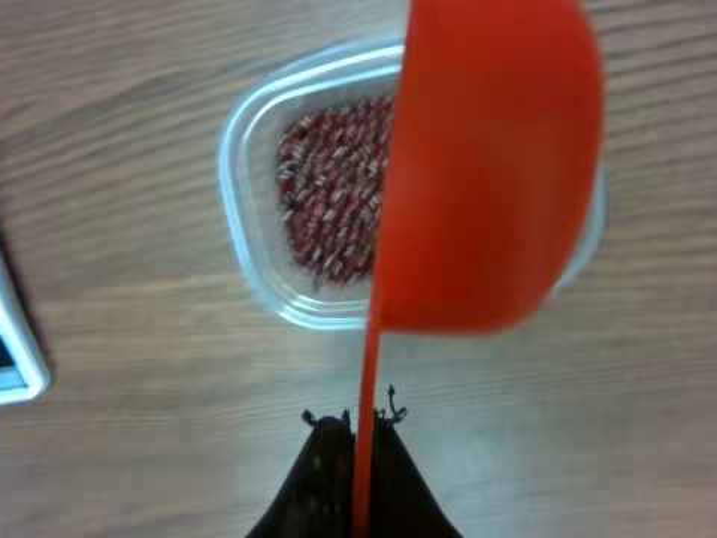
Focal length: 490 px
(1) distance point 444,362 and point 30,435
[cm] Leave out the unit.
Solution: 29.8
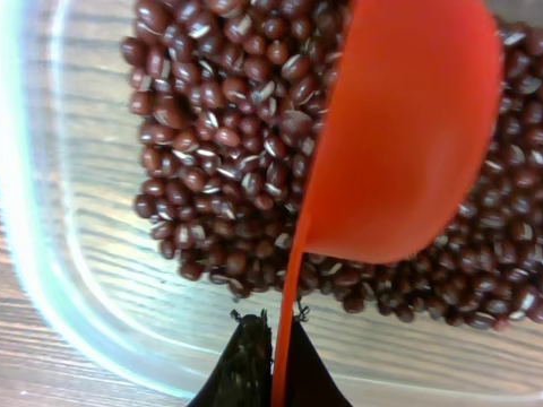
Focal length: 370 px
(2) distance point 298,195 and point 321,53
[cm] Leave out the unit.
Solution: 3.9
